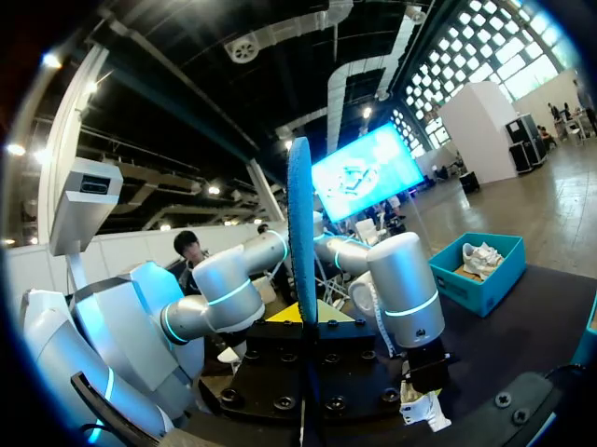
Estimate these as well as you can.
Prompt: Ranking pixel (393, 111) and pixel (326, 74) by distance from the camera, which comes out farther?
Response: pixel (393, 111)

Prompt: How much distance separates the camera from pixel (452, 150)? Report lengths in cm. Digits only.
Response: 493

Prompt: Out of pixel (399, 307) and pixel (247, 209), which is closer in?
Response: pixel (399, 307)

Prompt: Relative to the camera, is pixel (336, 300) farther off than pixel (181, 312)?
Response: Yes

Prompt: I need the actual distance from pixel (326, 74) to pixel (399, 307), not the on-screen one. Report lengths in cm. Digits only.
Response: 572

